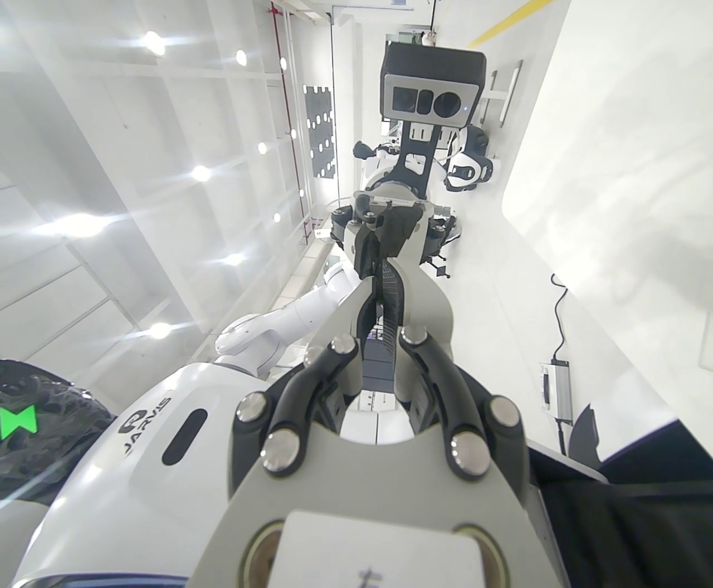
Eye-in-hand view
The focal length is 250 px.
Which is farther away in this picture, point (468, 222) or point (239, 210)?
point (239, 210)
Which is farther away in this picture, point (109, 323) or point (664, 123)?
point (109, 323)
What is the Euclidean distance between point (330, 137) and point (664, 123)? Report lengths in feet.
27
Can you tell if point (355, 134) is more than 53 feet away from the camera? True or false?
False.
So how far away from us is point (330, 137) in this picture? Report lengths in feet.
24
